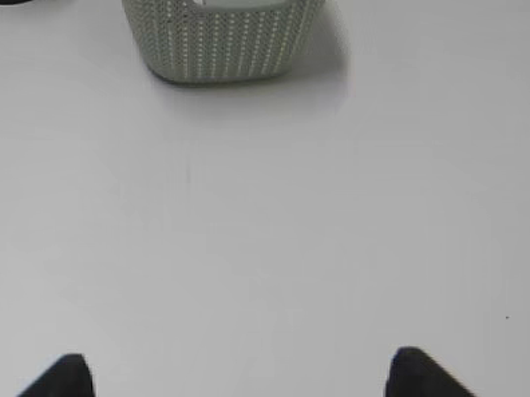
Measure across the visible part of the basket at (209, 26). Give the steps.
Actual size: about 12.8 cm
Opposite edges: (130, 26), (311, 26)
Size in the image = 311 - 130 = 181 px
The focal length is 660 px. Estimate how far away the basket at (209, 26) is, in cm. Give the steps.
Distance = focal length * actual size / size in the image = 660 * 12.8 / 181 = 46.7 cm
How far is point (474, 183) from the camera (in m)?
0.461
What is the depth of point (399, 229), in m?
0.432
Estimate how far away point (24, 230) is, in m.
0.406
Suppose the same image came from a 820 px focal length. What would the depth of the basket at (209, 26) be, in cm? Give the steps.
Distance = focal length * actual size / size in the image = 820 * 12.8 / 181 = 58.0 cm
